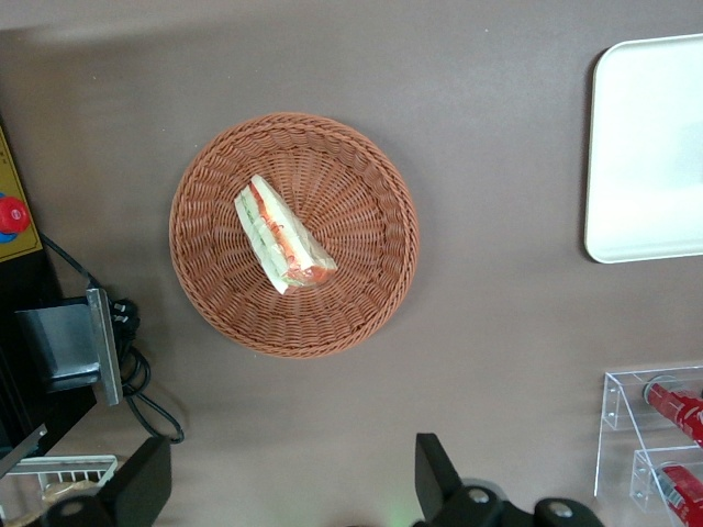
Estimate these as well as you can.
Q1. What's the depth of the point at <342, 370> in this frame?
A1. Roughly 60.6 cm.

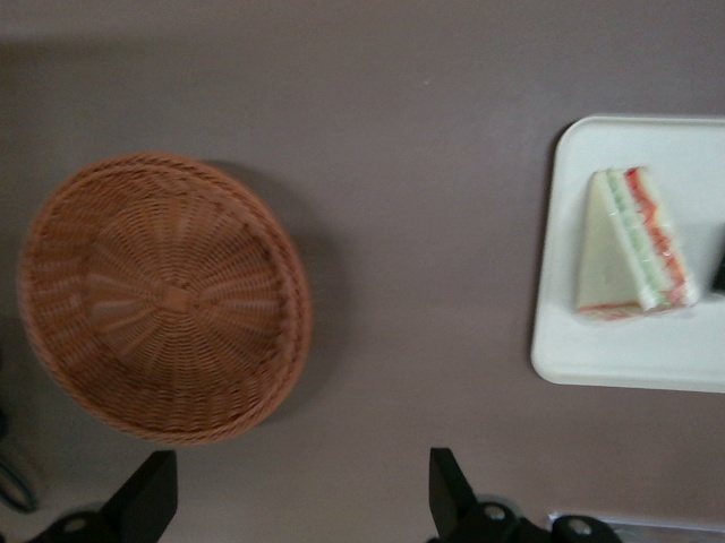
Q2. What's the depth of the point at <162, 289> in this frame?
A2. Roughly 46.3 cm.

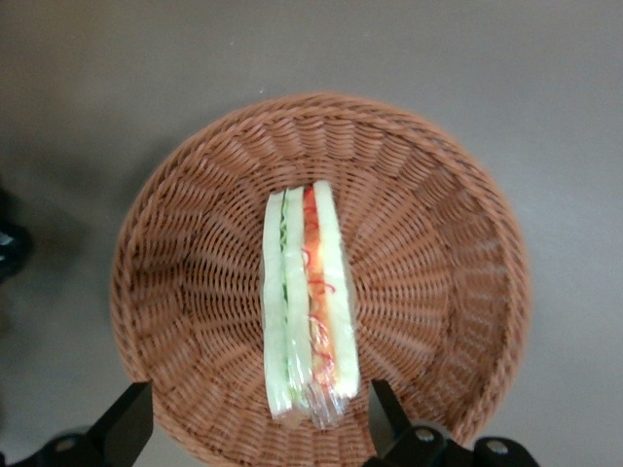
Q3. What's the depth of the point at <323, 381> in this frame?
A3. Roughly 19.2 cm.

